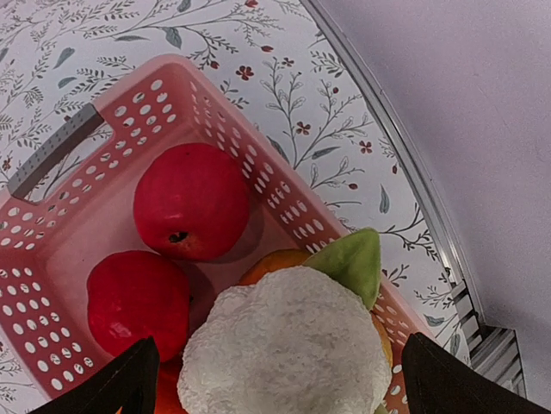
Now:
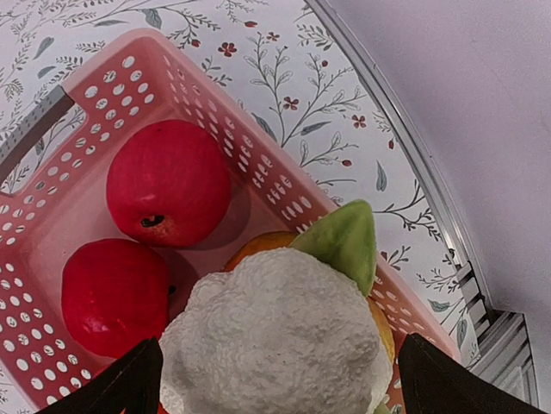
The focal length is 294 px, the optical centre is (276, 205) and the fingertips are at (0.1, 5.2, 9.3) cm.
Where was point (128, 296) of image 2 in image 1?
[155, 305]
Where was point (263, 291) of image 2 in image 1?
[284, 304]
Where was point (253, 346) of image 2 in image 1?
[276, 350]
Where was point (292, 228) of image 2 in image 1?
[301, 246]
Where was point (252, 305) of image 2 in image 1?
[275, 316]
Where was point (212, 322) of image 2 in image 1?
[239, 329]
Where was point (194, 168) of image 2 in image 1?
[220, 191]
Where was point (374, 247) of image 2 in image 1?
[378, 267]
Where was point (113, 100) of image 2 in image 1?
[139, 119]
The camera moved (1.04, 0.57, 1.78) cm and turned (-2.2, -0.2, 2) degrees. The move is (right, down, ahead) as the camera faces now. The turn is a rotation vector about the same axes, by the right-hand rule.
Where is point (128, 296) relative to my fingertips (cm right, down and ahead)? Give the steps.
In image 1: (155, 305)
Lens distortion: too large to triangulate
Depth: about 13.3 cm
Right of the camera: about -7.6 cm
Down from the camera: about 4.7 cm
From the fingertips = (right, down, depth) - fingertips = (-7.6, 4.7, 13.3) - (0.1, 5.2, 9.3) = (-7.7, -0.5, 4.0) cm
Would the fingertips close on that exact spot? no
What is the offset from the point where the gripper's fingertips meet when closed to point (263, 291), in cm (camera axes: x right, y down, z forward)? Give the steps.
In image 1: (284, 304)
Lens distortion: small
Corrected for the turn = (284, 304) rotated by (2.2, 0.2, -2) degrees = (288, 291)
Disparity in x = 288 - 263 = 25 px
Pixels from centre = 288 - 276 = 12 px
Depth = (focal length * move right - pixels from centre * move ahead) / disparity = (294 * 1.04 - 12 * 1.78) / 25 = (305.76 - 21.36) / 25 = 284.4 / 25 = 11.4 cm
Right of the camera: about -0.5 cm
Down from the camera: about 3.5 cm
From the fingertips = (right, down, depth) - fingertips = (-0.5, 3.5, 11.4) - (0.1, 5.2, 9.3) = (-0.6, -1.7, 2.1) cm
Would the fingertips close on that exact spot? no
